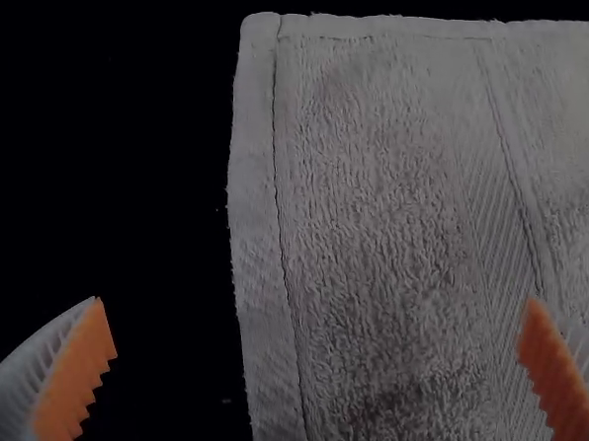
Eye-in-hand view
Compute the depth of pixel (252, 292) in camera coordinates.
~14.4 cm
Based on this photo, what's the distance between the narrow stitched side hem located at (254, 185) and pixel (343, 167)?
~2.6 cm
From the camera's point of view, is the narrow stitched side hem located at (254, 185) more than 9 cm away? Yes or no?
yes
